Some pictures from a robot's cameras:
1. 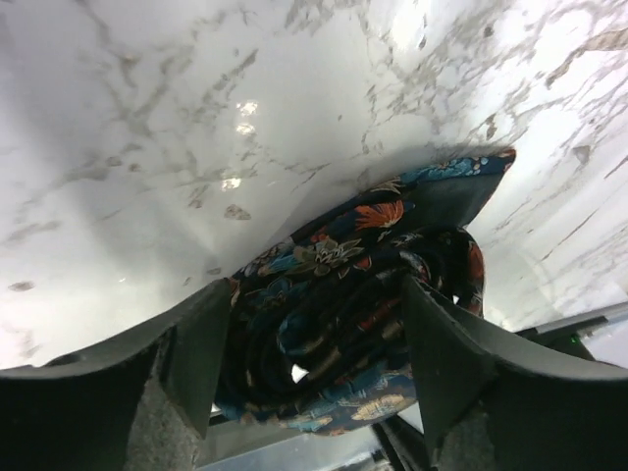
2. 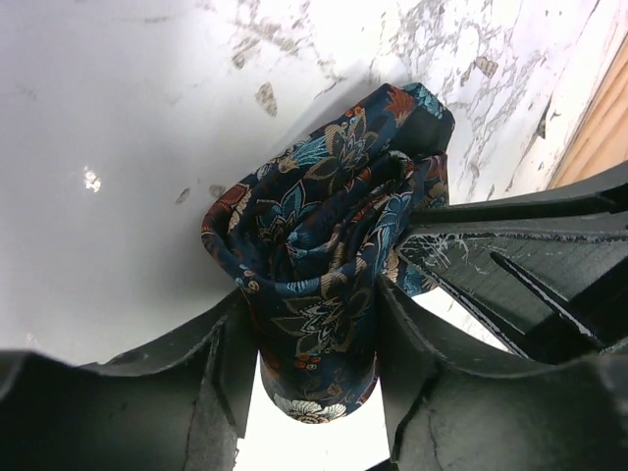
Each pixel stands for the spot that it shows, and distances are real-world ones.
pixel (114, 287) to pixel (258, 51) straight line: 0.083 m
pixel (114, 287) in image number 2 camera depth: 0.113 m
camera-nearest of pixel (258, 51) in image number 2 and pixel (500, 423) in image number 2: Pixel (500, 423) in image number 2
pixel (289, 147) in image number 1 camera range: 0.122 m
